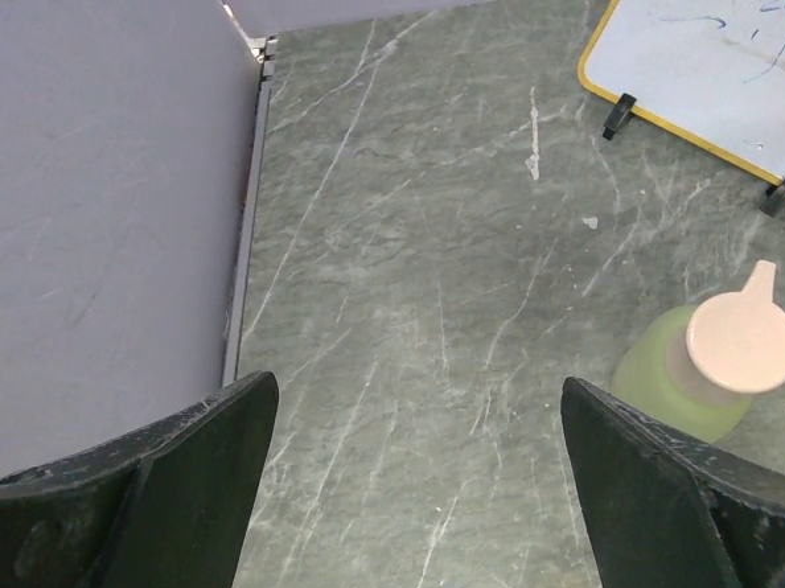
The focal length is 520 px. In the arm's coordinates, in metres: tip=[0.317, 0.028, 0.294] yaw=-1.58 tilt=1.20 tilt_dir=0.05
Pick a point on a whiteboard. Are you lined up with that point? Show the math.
Whiteboard: at (744, 75)
Going straight down, the gripper lands at: (482, 456)
Gap right in the image ≈ 0.221 m
Gap up in the image ≈ 0.287 m
Image right, in the arm's axes = (cos(yaw), sin(yaw)) = (cos(-1.58), sin(-1.58)) = (-0.009, -1.000)
Image up, in the arm's axes = (-sin(yaw), cos(yaw)) = (1.000, -0.009)
Move = gap right · image right + gap up · image up = 0.221 · (-0.009, -1.000) + 0.287 · (1.000, -0.009) = (0.285, -0.224) m
Target = tip + move = (0.317, 0.028) + (0.285, -0.224) = (0.602, -0.196) m
Distance to move = √(0.285² + (-0.224)²) = 0.362 m
Lined up (within 0.02 m)? 0.362 ≥ 0.02, so no
